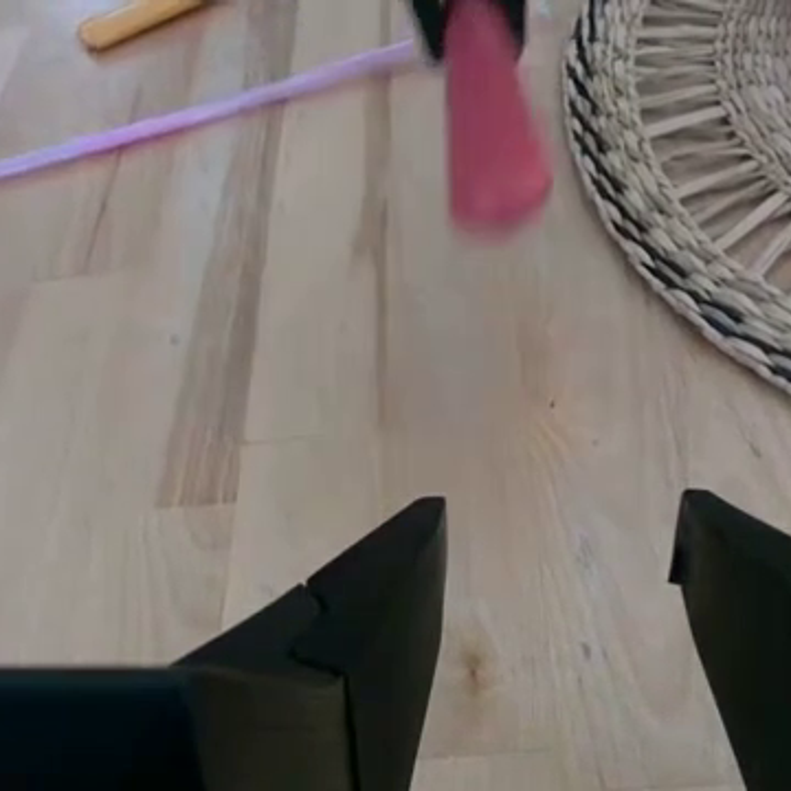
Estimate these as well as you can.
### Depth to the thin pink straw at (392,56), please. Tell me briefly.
It's about 32.8 cm away.

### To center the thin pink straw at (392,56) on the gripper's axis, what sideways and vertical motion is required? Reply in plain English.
5.5 cm left and 8.9 cm up in the gripper's own frame.

